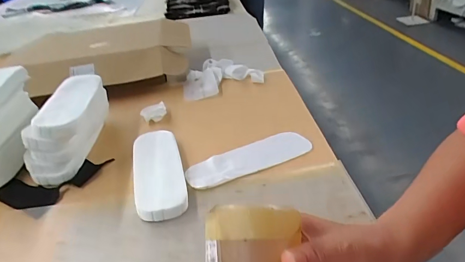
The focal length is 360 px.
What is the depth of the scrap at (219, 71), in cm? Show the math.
Opposite edges: (183, 93), (263, 72)
Real size ≈ 18.2 cm
Size in the image = √((263 − 183)² + (93 − 72)²) = 83 px
Distance = focal length × real size / size in the image = 360 × 18.2 / 83 = 78.9 cm
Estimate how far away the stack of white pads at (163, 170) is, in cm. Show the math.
Opposite edges: (150, 132), (164, 220)
Real size ≈ 12.8 cm
Size in the image = √((164 − 150)² + (220 − 132)²) = 89 px
Distance = focal length × real size / size in the image = 360 × 12.8 / 89 = 51.8 cm
